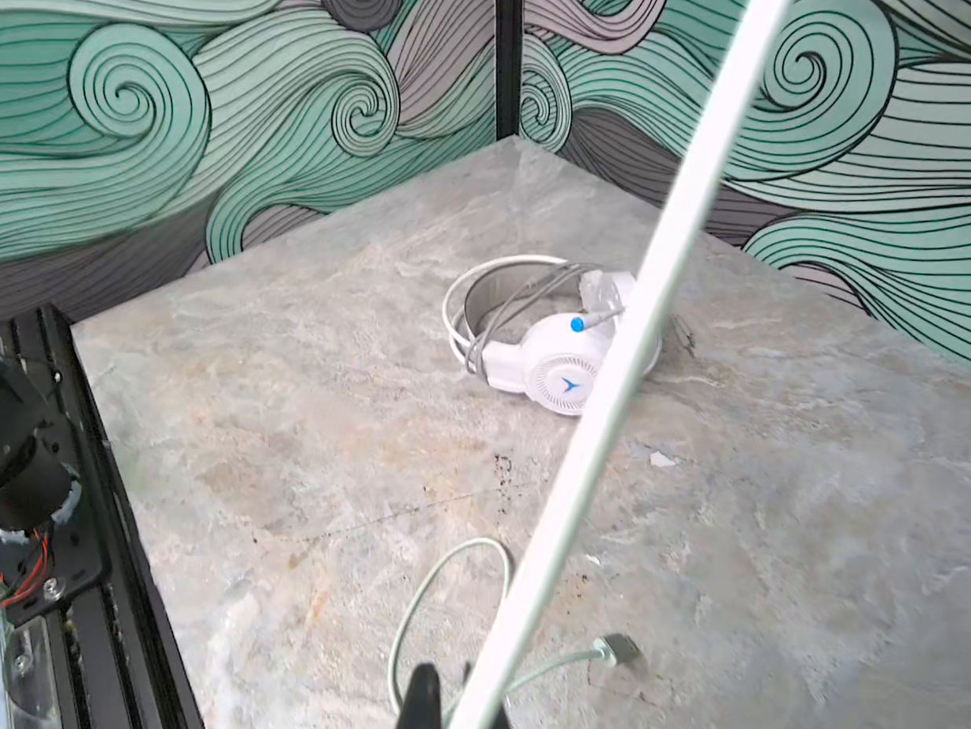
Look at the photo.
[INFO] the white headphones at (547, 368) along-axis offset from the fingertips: 14.1 in
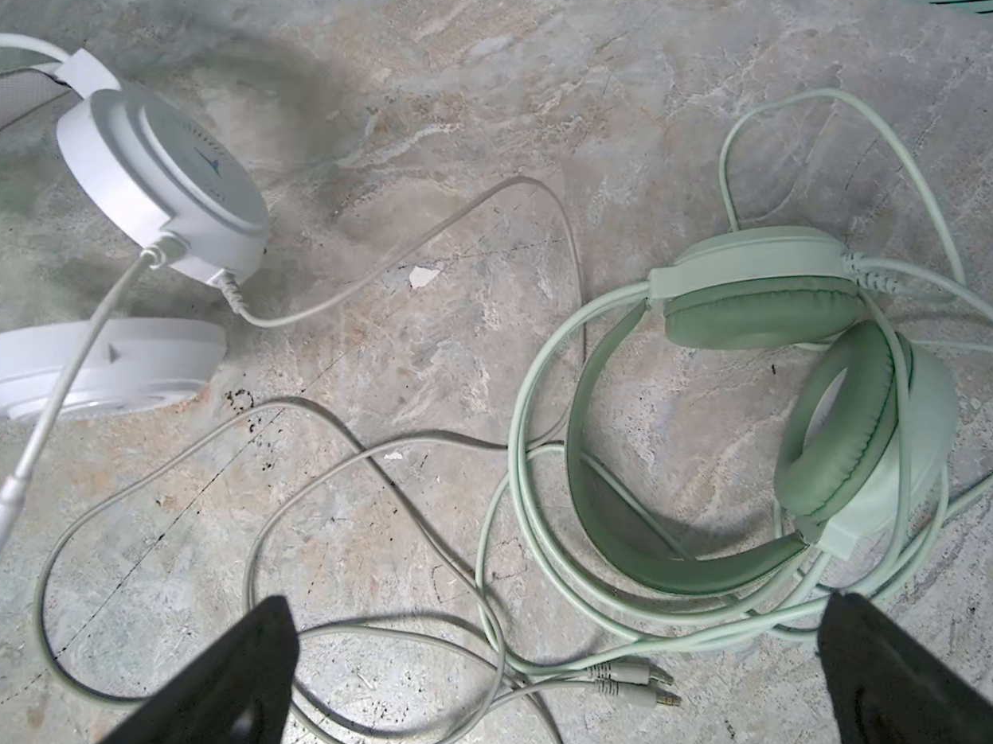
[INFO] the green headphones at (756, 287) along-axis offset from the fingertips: 6.9 in
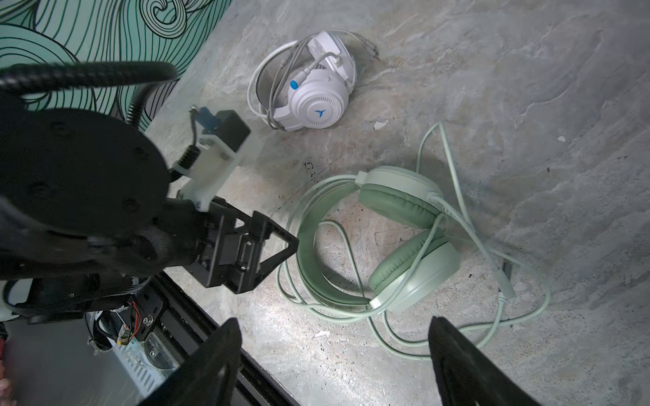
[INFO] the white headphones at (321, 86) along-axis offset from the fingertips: 12.3 in
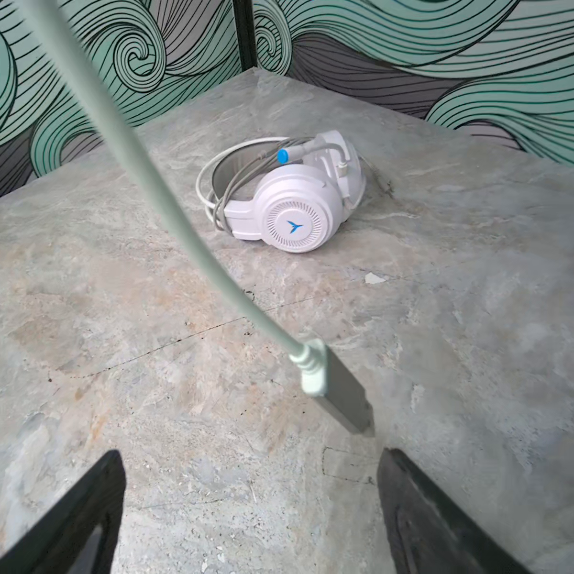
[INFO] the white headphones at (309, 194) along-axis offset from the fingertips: 10.3 in
